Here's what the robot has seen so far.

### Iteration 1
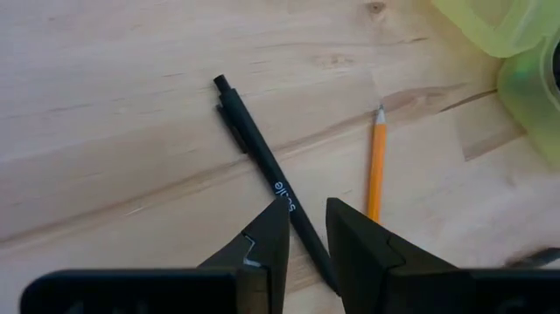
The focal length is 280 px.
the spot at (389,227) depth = 19.0 cm
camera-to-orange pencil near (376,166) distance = 18.6 cm
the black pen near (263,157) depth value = 15.7 cm
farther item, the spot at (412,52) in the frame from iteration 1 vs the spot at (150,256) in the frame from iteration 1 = the spot at (412,52) in the frame from iteration 1

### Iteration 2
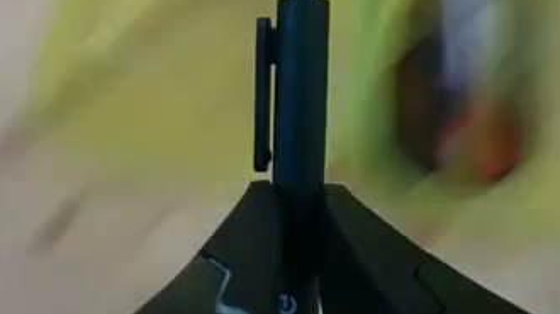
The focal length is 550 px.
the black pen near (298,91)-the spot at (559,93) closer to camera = the black pen near (298,91)

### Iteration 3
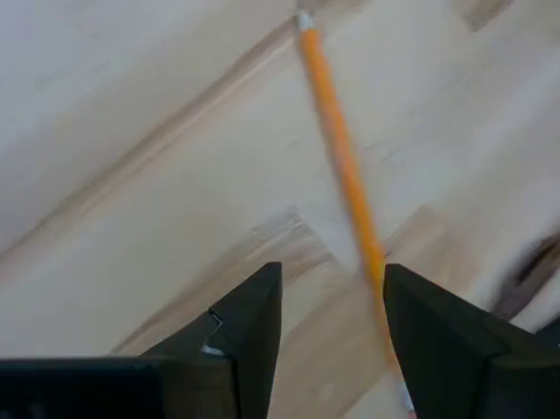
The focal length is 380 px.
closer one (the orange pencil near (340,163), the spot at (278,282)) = the spot at (278,282)
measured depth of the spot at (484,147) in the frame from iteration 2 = 28.9 cm

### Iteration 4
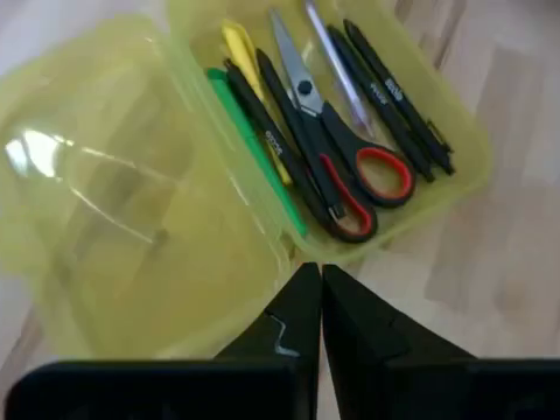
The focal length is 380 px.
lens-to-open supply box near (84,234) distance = 24.2 cm
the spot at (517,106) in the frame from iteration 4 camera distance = 28.5 cm

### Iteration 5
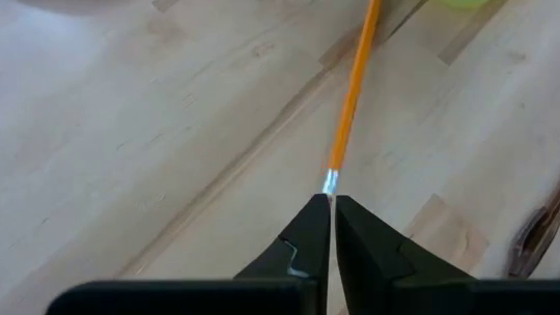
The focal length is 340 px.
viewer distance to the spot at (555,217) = 19.5 cm
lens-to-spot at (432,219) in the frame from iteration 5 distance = 19.4 cm
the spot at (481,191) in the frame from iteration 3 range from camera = 17.7 cm

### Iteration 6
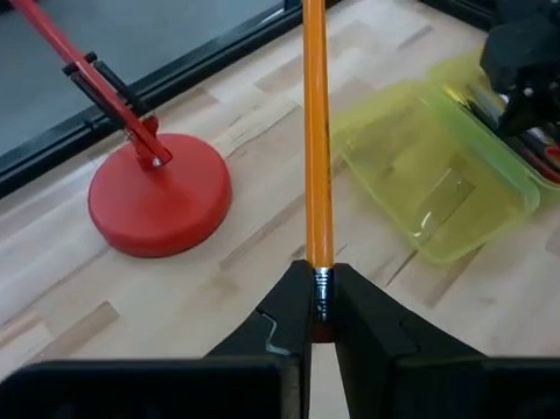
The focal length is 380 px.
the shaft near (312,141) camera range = 11.8 cm
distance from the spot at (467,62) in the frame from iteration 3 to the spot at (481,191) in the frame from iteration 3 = 6.4 cm
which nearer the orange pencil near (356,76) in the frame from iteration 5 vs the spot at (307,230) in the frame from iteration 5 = the spot at (307,230) in the frame from iteration 5
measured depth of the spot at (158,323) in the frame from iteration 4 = 22.8 cm
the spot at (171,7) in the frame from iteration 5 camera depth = 22.7 cm
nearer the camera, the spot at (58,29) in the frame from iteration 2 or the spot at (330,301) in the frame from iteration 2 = the spot at (330,301) in the frame from iteration 2
